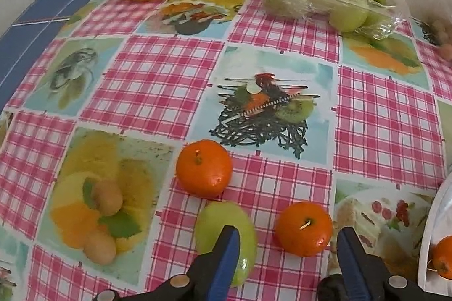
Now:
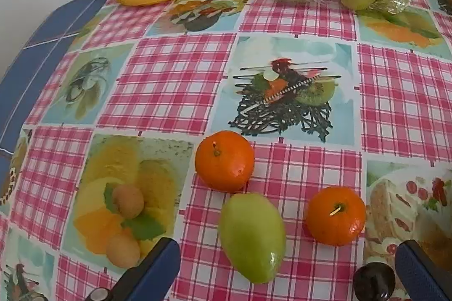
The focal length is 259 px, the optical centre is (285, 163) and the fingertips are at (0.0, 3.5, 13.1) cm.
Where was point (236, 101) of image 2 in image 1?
[218, 111]
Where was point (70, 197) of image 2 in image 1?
[47, 188]
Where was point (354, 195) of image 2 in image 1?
[322, 211]
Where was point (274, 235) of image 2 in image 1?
[246, 242]
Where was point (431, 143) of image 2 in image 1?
[399, 167]
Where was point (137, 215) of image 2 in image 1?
[115, 213]
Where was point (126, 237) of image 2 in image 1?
[103, 234]
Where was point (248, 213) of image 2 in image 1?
[223, 220]
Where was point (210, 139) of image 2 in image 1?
[192, 146]
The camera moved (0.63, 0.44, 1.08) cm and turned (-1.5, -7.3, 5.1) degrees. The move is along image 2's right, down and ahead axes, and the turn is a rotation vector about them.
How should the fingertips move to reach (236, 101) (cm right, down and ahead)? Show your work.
Match in image 1: (218, 111)
Lens distortion: too large to triangulate
Depth by eye ≈ 20.6 cm
Right of the camera ≈ -4.0 cm
Down from the camera ≈ -5.1 cm
From the fingertips = (right, down, depth) - fingertips = (-4.0, -5.1, 20.6) - (0.0, 3.5, 13.1) = (-4.0, -8.6, 7.5) cm
Would the fingertips close on that exact spot? no
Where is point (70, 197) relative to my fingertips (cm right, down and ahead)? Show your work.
Match in image 1: (47, 188)
Lens distortion: too large to triangulate
Depth by eye ≈ 17.2 cm
Right of the camera ≈ -19.4 cm
Down from the camera ≈ 3.1 cm
From the fingertips = (right, down, depth) - fingertips = (-19.4, 3.1, 17.2) - (0.0, 3.5, 13.1) = (-19.4, -0.4, 4.1) cm
Would the fingertips close on that exact spot? no
